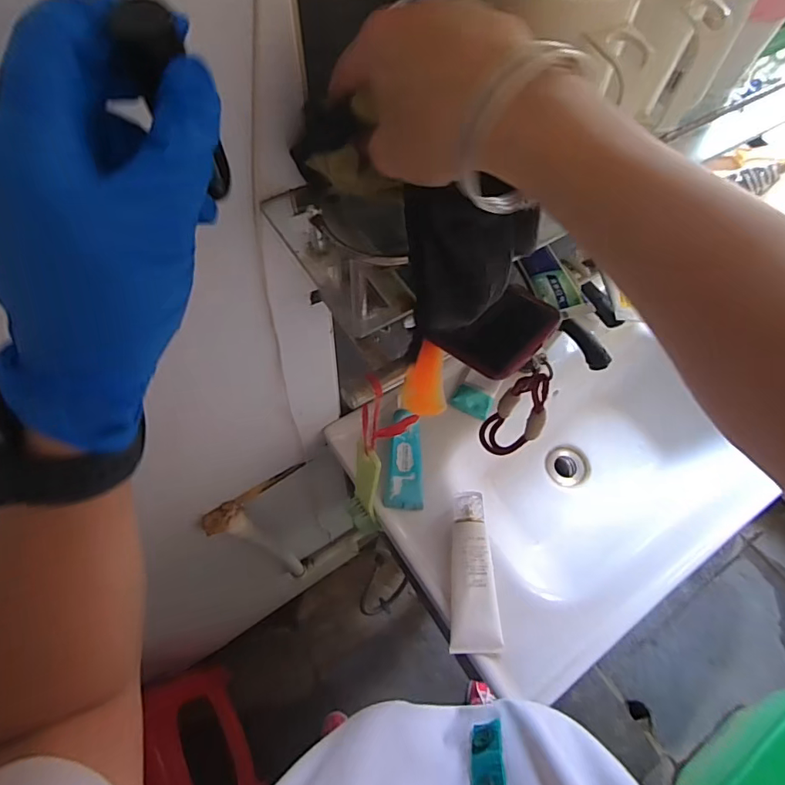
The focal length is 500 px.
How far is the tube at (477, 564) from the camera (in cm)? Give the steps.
Edges: (477, 492), (476, 654)
True span ≈ 18.5 cm
Span in the image = √((477 - 476)² + (654 - 492)²) = 162 px
Depth = focal length × true span / span in the image = 500 × 18.5 / 162 = 57.1 cm
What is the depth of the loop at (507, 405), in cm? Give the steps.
Edges: (550, 376), (493, 454)
True span ≈ 8.3 cm
Span in the image = √((550 - 493)² + (454 - 376)²) = 97 px
Depth = focal length × true span / span in the image = 500 × 8.3 / 97 = 42.8 cm
